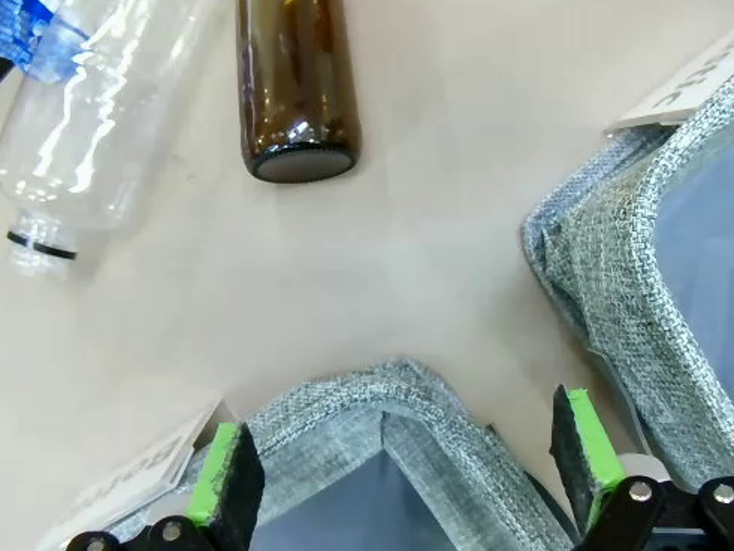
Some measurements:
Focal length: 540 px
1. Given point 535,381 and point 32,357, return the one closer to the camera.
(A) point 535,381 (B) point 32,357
(A) point 535,381
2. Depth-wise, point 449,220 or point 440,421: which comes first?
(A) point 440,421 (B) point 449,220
(A) point 440,421
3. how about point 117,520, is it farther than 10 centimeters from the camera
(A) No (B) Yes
(B) Yes
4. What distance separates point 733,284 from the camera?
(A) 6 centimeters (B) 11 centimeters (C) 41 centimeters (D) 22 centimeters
(D) 22 centimeters
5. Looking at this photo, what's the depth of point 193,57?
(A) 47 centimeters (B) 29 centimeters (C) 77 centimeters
(B) 29 centimeters
